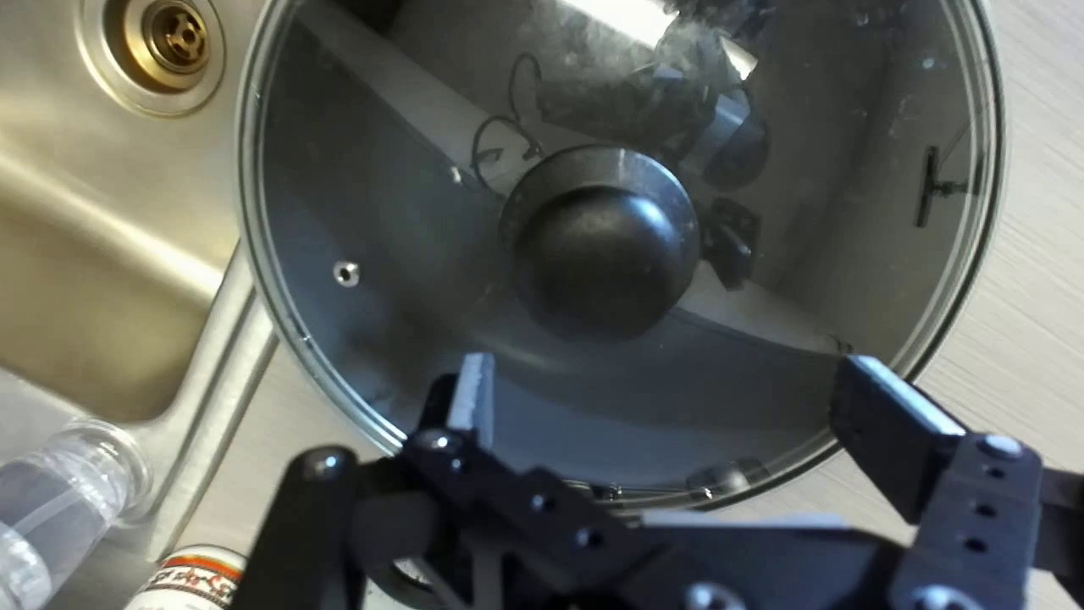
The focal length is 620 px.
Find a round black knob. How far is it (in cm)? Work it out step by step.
Pixel: (600, 231)
Endpoints: (582, 147), (624, 339)
Apparent span = √((624 - 582)² + (339 - 147)²) = 197 px
Real span ≈ 5.0 cm
Depth = focal length × real span / apparent span = 620 × 5.0 / 197 = 15.7 cm
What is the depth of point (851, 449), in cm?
15.3
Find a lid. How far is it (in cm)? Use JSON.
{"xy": [649, 196], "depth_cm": 15.2}
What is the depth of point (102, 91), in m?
0.502
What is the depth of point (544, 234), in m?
0.152
